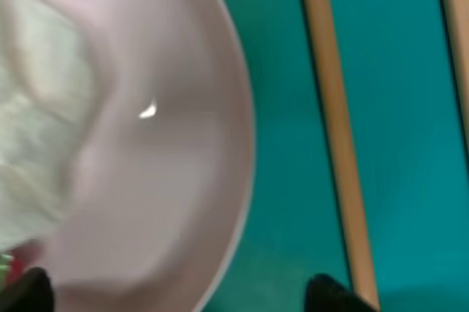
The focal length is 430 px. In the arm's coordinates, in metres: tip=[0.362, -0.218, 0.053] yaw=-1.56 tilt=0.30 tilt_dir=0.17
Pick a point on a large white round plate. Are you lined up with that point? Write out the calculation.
Large white round plate: pixel (140, 251)
Where the gripper would land: (184, 220)
Gap right in the picture ≈ -0.014 m
Gap up in the picture ≈ -0.013 m
Picture right, in the arm's axes = (cos(yaw), sin(yaw)) = (cos(-1.56), sin(-1.56)) = (0.011, -1.000)
Picture up, in the arm's axes = (-sin(yaw), cos(yaw)) = (1.000, 0.011)
Move = gap right * picture right + gap up * picture up = -0.014 * (0.011, -1.000) + (-0.013) * (1.000, 0.011) = (-0.013, 0.014) m
New position = tip + move = (0.362, -0.218) + (-0.013, 0.014) = (0.349, -0.204) m
Distance to move = sqrt((-0.013)^2 + 0.014^2) = 0.019 m
Lined up (within 0.02 m)? 0.019 < 0.02, so yes
